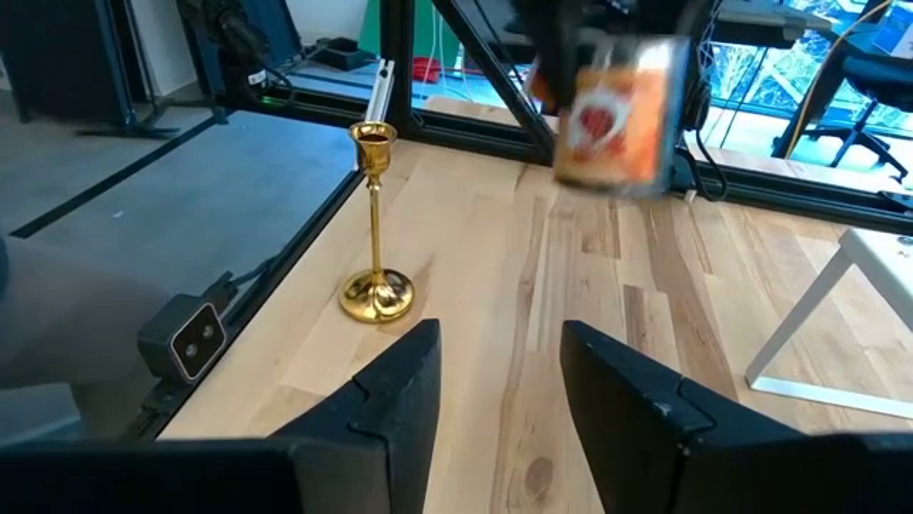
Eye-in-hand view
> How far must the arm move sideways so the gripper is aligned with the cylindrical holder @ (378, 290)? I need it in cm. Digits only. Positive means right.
-8.8
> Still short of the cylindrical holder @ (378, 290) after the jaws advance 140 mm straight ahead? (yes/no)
yes
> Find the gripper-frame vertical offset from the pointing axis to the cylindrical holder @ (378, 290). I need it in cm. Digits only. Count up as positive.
-11.6
